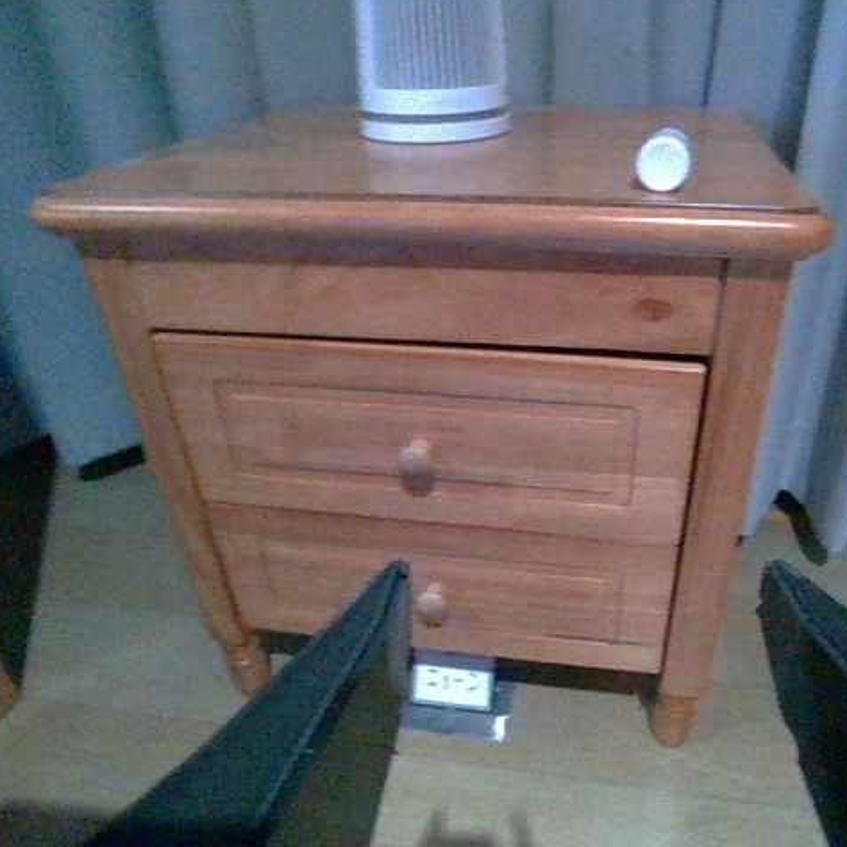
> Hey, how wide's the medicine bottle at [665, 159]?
33 mm
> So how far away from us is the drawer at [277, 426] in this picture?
533 mm
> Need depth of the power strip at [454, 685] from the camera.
690 mm
